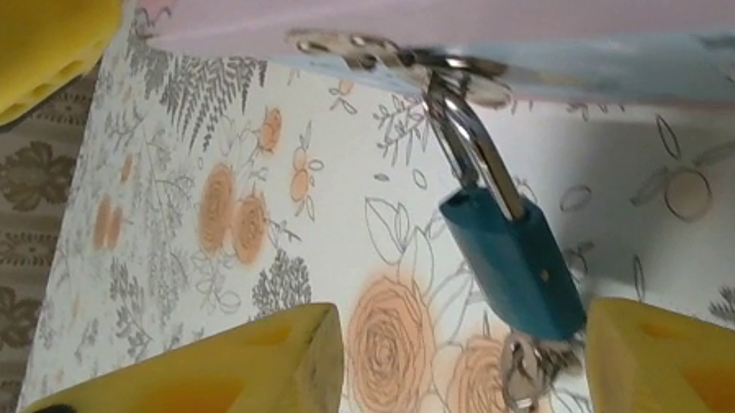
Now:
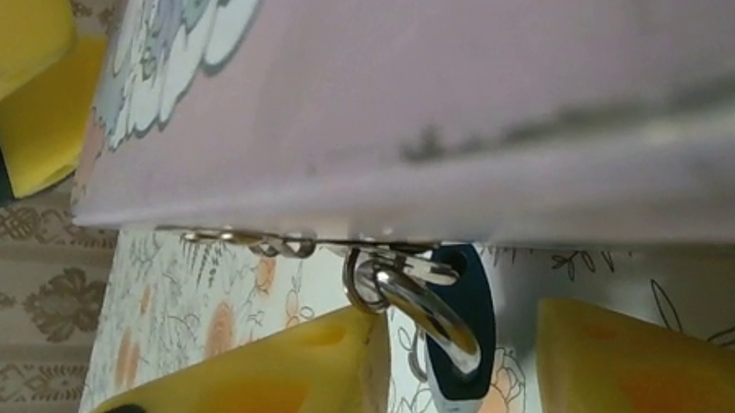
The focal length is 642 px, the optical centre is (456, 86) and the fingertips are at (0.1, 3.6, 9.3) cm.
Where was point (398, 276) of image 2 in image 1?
[461, 102]
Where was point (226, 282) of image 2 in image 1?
[224, 145]
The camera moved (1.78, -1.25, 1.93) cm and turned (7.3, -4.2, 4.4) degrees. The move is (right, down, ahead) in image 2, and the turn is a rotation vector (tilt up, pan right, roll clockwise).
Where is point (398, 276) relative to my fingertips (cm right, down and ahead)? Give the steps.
In image 1: (461, 102)
Lens distortion: small
With the camera's turn undone = (461, 102) rotated by (-7.3, 4.2, -4.4) degrees = (513, 182)
Parallax in x = 513 - 398 = 115 px
Pixels from centre = 513 - 456 = 57 px
Depth = (focal length × move right - pixels from centre × move ahead) / parallax = (642 × 1.78 - 57 × 1.93) / 115 = (1142.76 - 110.01) / 115 = 1032.75 / 115 = 9.0 cm
Right of the camera = (x - centre x) × depth / focal length = (398 - 456) × 9.0 / 642 = -0.8 cm
Down from the camera = (y - centre y) × depth / focal length = (276 - 86) × 9.0 / 642 = 2.7 cm
From the fingertips = (right, down, depth) - fingertips = (-0.8, 2.7, 9.0) - (0.1, 3.6, 9.3) = (-0.9, -0.9, -0.3) cm
Between the fingers? yes
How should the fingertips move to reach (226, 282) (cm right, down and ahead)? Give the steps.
In image 1: (224, 145)
Lens distortion: small
With the camera's turn undone = (224, 145) rotated by (-7.3, 4.2, -4.4) degrees = (280, 242)
Parallax in x = 280 - 226 = 54 px
Pixels from centre = 280 - 456 = -176 px
Depth = (focal length × move right - pixels from centre × move ahead) / parallax = (642 × 1.78 - (-176) × 1.93) / 54 = (1142.76 - (-339.68)) / 54 = 1482.44 / 54 = 27.5 cm
Right of the camera = (x - centre x) × depth / focal length = (226 - 456) × 27.5 / 642 = -9.9 cm
Down from the camera = (y - centre y) × depth / focal length = (282 - 86) × 27.5 / 642 = 8.4 cm
From the fingertips = (right, down, depth) - fingertips = (-9.9, 8.4, 27.5) - (0.1, 3.6, 9.3) = (-10.0, 4.8, 18.2) cm
Between the fingers? no
